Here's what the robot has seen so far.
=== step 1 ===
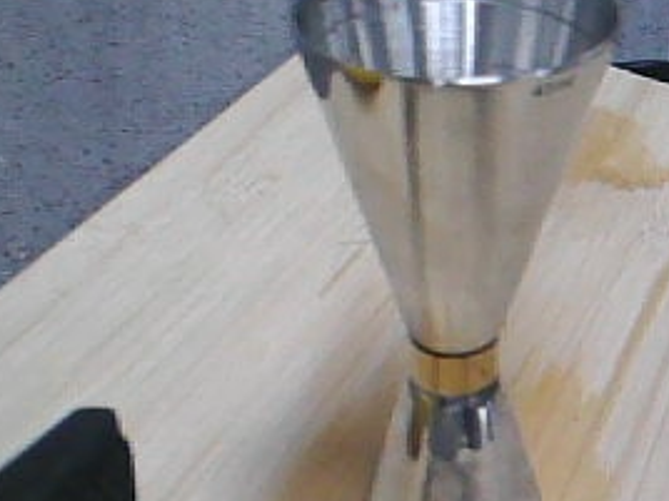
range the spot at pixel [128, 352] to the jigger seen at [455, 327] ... 12.2cm
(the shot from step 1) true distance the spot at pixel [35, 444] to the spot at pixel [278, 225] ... 22.4cm
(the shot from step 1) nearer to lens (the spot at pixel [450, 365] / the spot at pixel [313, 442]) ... the spot at pixel [450, 365]
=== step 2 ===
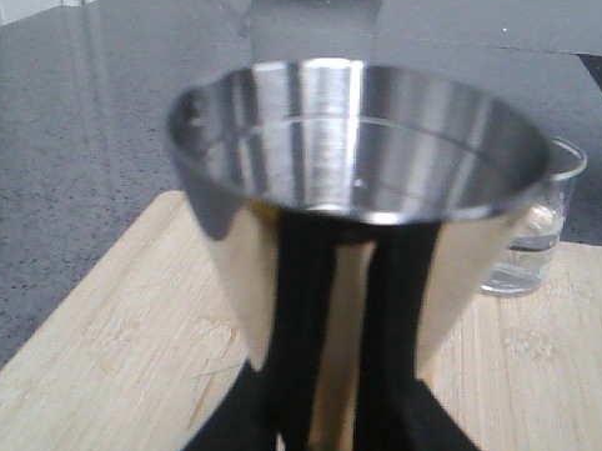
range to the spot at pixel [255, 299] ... 7.1cm
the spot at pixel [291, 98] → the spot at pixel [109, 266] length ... 20.6cm
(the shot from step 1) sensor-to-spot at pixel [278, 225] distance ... 33.1cm
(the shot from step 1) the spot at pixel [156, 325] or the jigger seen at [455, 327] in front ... the jigger seen at [455, 327]
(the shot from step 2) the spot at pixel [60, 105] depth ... 49.0cm
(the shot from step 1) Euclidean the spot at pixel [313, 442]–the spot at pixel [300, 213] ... 8.7cm
